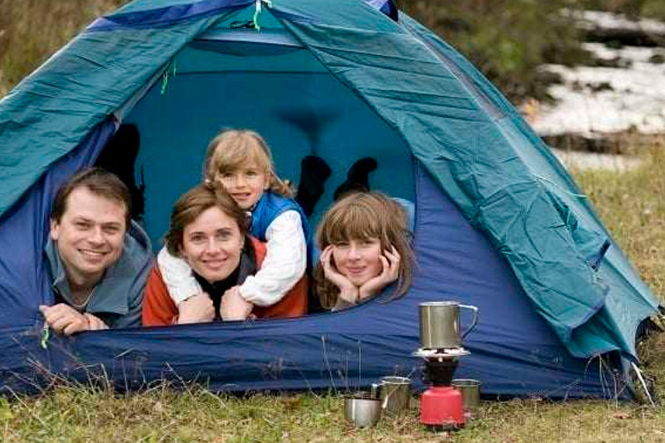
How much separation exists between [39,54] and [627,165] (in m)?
4.37

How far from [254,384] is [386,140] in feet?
11.1

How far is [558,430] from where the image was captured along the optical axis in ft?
27.1

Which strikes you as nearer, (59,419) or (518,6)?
(59,419)

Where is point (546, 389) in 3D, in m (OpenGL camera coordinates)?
(0.67, -0.53, -8.88)

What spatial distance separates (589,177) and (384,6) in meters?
8.25

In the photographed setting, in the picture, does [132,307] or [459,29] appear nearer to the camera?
[132,307]

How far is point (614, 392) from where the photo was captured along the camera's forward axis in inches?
347

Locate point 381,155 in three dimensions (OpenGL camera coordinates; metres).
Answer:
(0.21, 0.29, -12.15)

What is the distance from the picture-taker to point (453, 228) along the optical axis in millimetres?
8985

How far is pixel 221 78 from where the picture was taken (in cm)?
1237

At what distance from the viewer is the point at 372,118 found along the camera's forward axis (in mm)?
12242

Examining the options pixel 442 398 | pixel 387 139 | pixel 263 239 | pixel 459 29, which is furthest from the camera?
pixel 459 29

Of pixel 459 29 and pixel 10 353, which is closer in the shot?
pixel 10 353

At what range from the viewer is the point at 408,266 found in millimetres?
8985

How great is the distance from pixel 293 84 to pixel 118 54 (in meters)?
3.29

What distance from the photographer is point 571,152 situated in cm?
2258

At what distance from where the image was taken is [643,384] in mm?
8798

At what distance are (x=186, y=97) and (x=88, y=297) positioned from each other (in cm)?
317

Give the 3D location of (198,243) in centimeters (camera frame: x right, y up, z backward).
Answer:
(-43, -7, -915)

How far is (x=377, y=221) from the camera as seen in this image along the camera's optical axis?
361 inches

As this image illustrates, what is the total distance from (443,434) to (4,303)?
1597 millimetres

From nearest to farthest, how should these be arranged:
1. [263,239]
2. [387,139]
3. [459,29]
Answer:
[263,239] → [387,139] → [459,29]
